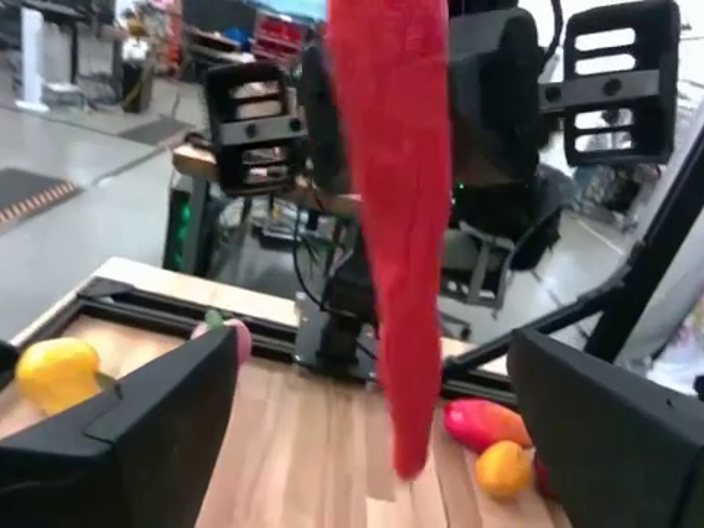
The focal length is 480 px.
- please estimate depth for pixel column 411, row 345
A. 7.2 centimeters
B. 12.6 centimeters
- B. 12.6 centimeters
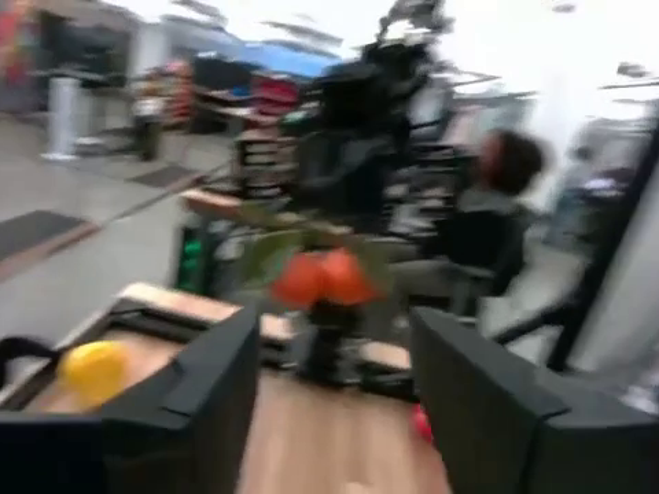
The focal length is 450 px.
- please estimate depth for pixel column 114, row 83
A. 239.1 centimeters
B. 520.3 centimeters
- B. 520.3 centimeters
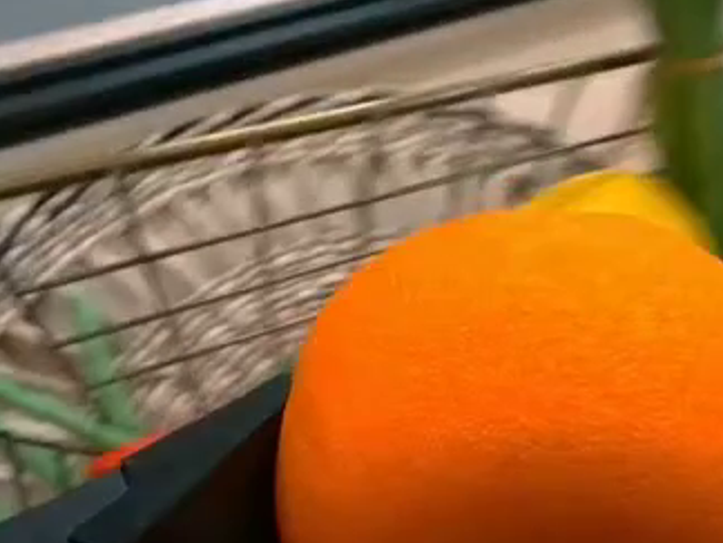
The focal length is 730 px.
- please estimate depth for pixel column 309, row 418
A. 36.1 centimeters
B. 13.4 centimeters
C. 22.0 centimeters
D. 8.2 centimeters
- D. 8.2 centimeters
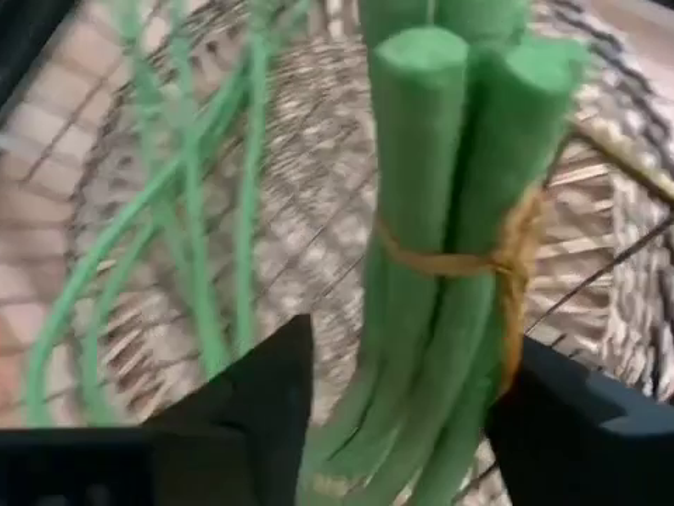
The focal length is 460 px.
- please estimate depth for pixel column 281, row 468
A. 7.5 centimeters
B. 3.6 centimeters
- A. 7.5 centimeters
